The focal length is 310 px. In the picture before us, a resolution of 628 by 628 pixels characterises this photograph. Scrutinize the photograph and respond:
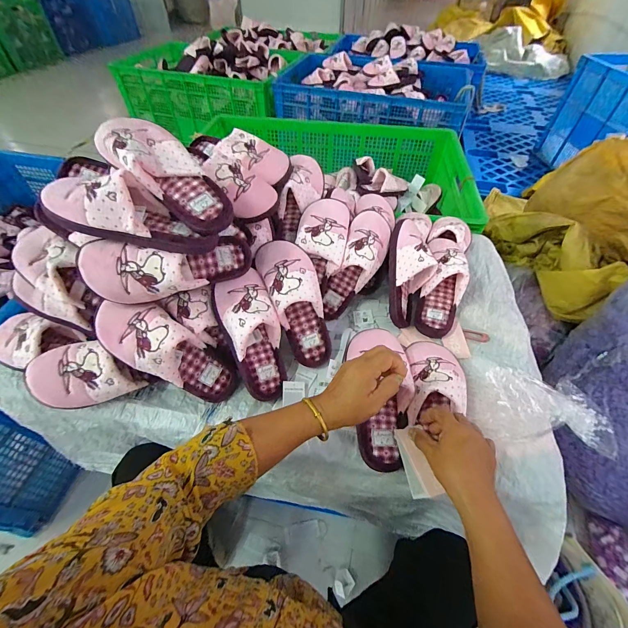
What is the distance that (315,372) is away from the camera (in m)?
0.58

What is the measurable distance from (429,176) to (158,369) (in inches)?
53.04

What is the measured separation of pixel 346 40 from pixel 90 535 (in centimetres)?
286.0

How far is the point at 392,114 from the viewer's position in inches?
61.51

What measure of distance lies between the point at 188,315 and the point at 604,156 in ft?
5.07

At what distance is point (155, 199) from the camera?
1.524ft

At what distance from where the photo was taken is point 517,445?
0.48 m

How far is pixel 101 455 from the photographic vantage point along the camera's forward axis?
754 mm

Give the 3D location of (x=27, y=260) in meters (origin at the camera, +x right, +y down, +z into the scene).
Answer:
(-0.470, -0.087, 0.511)

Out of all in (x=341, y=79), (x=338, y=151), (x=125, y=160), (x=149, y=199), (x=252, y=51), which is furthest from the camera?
(x=252, y=51)

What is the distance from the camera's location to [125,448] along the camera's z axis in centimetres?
61.8

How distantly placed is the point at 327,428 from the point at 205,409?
242mm

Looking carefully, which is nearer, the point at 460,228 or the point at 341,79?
the point at 460,228

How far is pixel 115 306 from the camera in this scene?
1.524 feet

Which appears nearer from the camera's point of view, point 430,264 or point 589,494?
point 430,264

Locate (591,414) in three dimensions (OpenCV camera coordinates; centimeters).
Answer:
(48.9, 17.7, 54.9)

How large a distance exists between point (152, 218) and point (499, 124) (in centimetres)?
256.1

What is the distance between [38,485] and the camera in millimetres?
801

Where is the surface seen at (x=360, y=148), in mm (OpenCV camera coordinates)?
(205, -723, 1362)

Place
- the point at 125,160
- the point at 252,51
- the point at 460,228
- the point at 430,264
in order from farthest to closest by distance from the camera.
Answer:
the point at 252,51 > the point at 460,228 > the point at 430,264 > the point at 125,160

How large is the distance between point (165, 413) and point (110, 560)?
31.4 cm

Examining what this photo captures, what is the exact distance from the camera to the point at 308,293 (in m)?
0.54

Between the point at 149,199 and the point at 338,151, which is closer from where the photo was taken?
the point at 149,199
